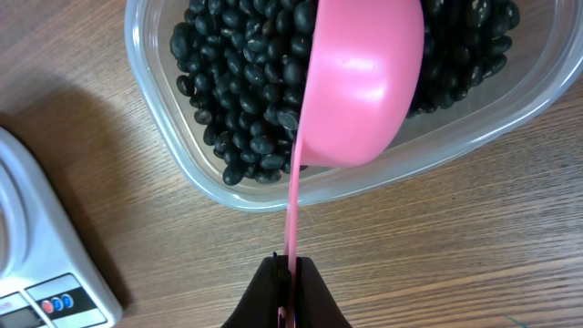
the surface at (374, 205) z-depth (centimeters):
19.0
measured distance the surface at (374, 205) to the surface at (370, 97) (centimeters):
11.0
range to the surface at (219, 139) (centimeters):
13.7
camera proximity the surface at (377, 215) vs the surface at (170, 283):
surface at (377, 215)
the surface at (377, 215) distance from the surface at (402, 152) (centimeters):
8.9
